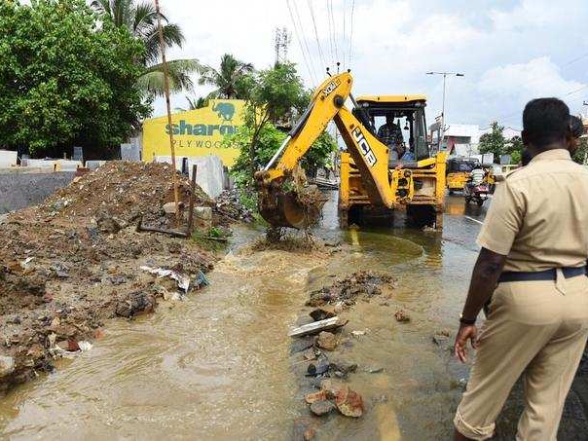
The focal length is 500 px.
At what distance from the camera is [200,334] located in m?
5.36

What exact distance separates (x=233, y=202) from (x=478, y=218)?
24.8 feet

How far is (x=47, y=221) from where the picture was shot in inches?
395

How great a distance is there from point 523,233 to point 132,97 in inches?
855

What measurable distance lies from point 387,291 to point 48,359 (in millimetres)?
4053

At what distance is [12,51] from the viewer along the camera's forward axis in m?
17.9

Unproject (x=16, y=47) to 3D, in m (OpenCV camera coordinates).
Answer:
(-9.93, -6.19, 17.83)

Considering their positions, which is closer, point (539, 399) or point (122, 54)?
point (539, 399)

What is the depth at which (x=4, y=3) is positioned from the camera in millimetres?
18068

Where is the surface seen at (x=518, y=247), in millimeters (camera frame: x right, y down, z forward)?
(1041, 126, 2297)

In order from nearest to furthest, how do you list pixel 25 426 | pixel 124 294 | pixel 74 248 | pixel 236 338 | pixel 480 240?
pixel 480 240
pixel 25 426
pixel 236 338
pixel 124 294
pixel 74 248

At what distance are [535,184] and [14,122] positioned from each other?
66.9ft

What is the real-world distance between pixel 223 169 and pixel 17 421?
16.7m

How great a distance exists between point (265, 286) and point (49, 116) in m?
14.4

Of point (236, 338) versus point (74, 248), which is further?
point (74, 248)

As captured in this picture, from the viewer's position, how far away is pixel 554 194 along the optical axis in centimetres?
222

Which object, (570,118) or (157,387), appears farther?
(157,387)

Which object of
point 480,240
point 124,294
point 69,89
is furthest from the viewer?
point 69,89

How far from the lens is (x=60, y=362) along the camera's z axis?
15.2ft

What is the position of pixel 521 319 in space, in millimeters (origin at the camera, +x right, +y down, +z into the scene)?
(1037, 453, 2258)

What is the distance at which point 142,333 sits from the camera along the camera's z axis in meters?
5.37

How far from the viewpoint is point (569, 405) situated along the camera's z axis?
11.3 ft

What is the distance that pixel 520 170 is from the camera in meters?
2.30
